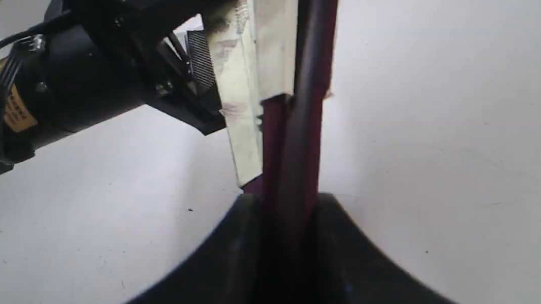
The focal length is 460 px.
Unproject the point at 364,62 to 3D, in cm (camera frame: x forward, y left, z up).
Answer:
(38.2, -7.9, 7.6)

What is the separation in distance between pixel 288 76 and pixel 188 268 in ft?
0.155

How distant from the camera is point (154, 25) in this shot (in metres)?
0.176

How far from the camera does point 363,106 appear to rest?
35.5 centimetres

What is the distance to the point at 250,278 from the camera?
0.294 feet

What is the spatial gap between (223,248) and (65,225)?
0.395 meters

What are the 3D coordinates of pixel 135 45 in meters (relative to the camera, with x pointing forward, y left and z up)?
(0.183, 0.054, 0.043)

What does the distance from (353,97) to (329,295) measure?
294mm

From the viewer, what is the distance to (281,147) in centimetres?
10.6

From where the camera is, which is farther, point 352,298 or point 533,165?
point 533,165

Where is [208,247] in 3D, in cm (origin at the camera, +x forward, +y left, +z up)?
(8.8, 1.2, -1.8)

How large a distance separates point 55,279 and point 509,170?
0.359 m

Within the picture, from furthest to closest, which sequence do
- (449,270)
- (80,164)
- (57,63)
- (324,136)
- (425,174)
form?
1. (80,164)
2. (324,136)
3. (425,174)
4. (449,270)
5. (57,63)

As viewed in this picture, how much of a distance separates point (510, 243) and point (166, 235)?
0.802 feet

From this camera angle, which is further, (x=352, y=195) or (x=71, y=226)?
(x=71, y=226)

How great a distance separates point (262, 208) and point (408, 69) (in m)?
0.282

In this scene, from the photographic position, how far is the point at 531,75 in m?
0.304

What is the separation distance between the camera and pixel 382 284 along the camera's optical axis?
7.4 centimetres

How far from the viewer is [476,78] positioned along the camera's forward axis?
1.057 ft

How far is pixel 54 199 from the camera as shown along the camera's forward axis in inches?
18.36

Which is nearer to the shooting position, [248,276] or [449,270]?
[248,276]

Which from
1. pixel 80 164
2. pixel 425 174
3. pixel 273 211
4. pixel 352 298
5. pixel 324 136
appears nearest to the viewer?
pixel 352 298

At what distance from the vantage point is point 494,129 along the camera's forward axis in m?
0.295
